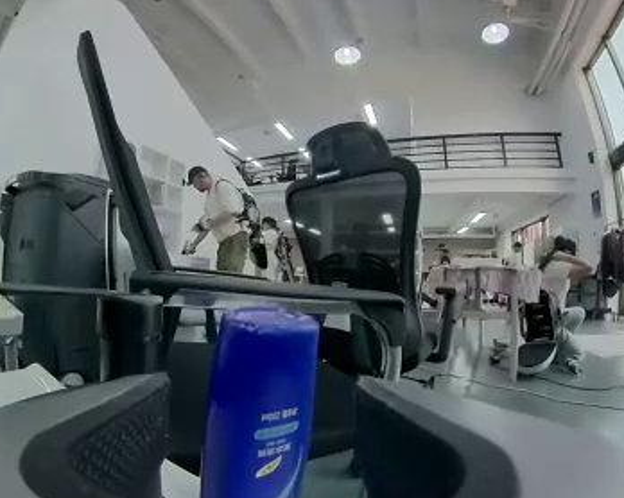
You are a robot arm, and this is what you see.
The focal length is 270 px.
Operator: The point at (43, 176) or the point at (325, 382), farther from camera?
[1] the point at (43, 176) [2] the point at (325, 382)
Robot: [1]
Operator: What's the camera's distance to the point at (391, 226)?
[1] 80.5 cm [2] 40.7 cm
Robot: [1]
Operator: How far apart, point to point, are the point at (381, 167) and the point at (325, 382)?
[1] 24.0 cm [2] 37.6 cm [3] 92.5 cm [4] 59.0 cm
Robot: [4]
Operator: the depth at the point at (323, 436)?
[1] 11.5 cm [2] 59.7 cm [3] 19.9 cm [4] 34.4 cm
Robot: [4]
Operator: Check whether the distance from the camera to the point at (381, 167) is below 200 cm.
[1] No [2] Yes
Robot: [2]
Operator: Depth to the point at (85, 271), please.
[1] 93.7 cm [2] 199.6 cm [3] 136.7 cm
Robot: [1]
